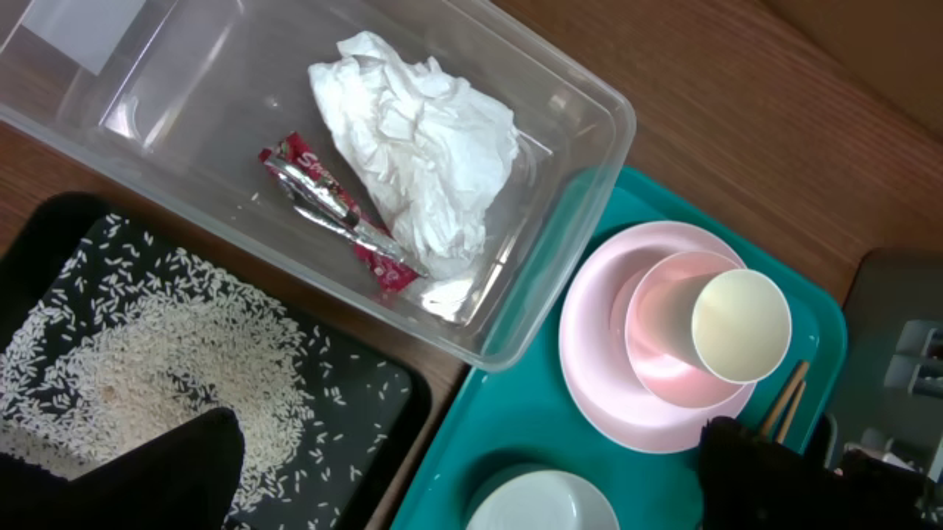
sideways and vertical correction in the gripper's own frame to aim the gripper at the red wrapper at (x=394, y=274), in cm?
5.7 centimetres left, 8.4 centimetres down.
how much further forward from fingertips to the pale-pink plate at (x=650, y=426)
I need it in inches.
8.9 inches.
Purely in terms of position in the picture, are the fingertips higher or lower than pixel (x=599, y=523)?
Higher.
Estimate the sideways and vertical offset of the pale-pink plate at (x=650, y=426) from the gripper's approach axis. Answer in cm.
14.6 centimetres right, 22.0 centimetres down.
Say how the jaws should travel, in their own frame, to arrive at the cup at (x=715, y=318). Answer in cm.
16.5 centimetres right, 10.3 centimetres down, 20.6 centimetres forward.
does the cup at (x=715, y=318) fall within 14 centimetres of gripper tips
No.
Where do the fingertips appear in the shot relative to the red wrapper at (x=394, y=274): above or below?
Below.
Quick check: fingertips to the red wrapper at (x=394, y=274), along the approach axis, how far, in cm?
23.5 centimetres.
